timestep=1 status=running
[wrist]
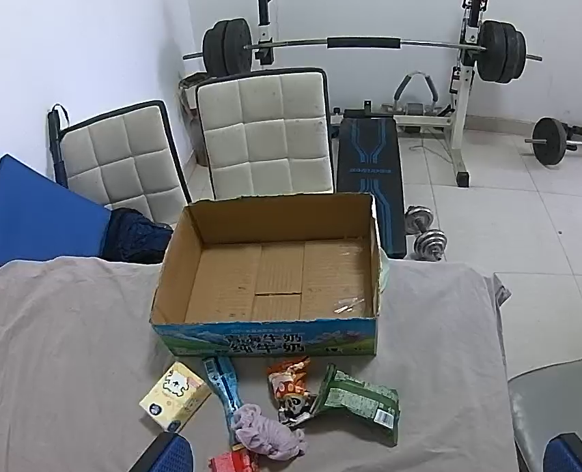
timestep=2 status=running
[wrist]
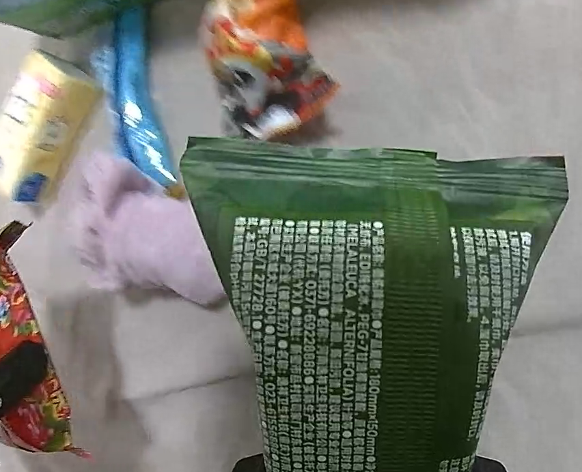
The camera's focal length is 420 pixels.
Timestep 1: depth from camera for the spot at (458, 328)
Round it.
~60 centimeters
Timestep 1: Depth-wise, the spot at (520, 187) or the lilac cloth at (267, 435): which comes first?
the lilac cloth at (267, 435)
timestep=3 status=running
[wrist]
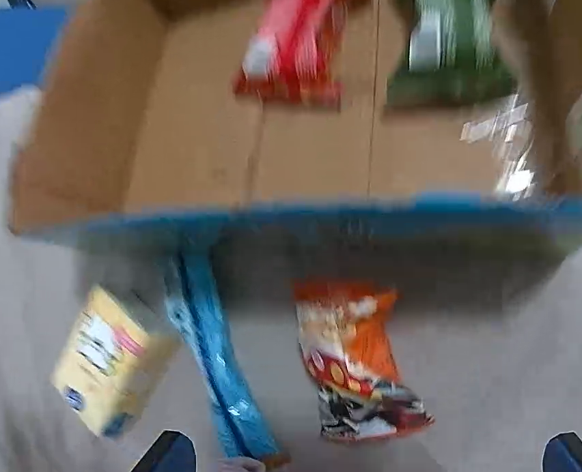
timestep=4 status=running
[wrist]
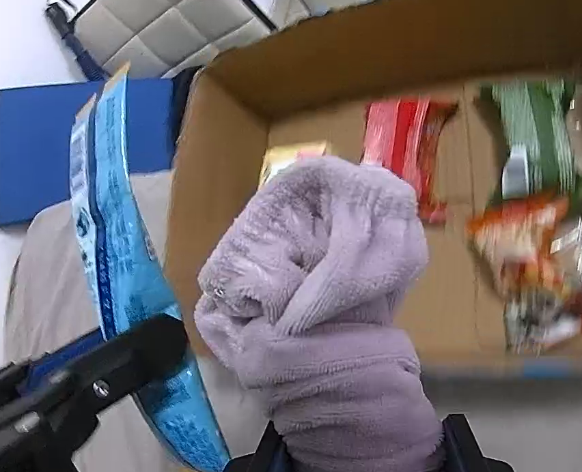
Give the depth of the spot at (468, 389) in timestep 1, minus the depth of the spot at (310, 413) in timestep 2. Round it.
46 centimeters
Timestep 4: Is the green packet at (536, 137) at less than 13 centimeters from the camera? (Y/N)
N
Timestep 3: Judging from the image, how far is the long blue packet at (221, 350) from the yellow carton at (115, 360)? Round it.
~7 centimeters
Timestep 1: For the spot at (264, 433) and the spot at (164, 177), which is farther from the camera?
the spot at (164, 177)
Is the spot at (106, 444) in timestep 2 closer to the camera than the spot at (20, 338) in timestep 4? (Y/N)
Y
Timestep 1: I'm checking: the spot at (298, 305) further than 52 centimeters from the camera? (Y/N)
Y
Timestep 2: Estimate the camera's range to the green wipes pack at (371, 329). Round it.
~6 centimeters
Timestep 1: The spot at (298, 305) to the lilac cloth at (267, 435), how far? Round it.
~22 centimeters
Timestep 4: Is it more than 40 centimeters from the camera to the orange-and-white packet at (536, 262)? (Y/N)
N
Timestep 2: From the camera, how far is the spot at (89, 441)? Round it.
~18 centimeters
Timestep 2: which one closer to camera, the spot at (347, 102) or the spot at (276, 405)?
the spot at (276, 405)
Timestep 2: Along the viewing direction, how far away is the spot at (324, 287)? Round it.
~6 centimeters
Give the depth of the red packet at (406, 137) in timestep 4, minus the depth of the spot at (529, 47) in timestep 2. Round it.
18 centimeters
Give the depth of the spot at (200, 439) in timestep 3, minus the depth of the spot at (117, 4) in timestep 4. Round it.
-53 centimeters
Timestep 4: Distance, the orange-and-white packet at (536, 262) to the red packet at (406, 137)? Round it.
~14 centimeters
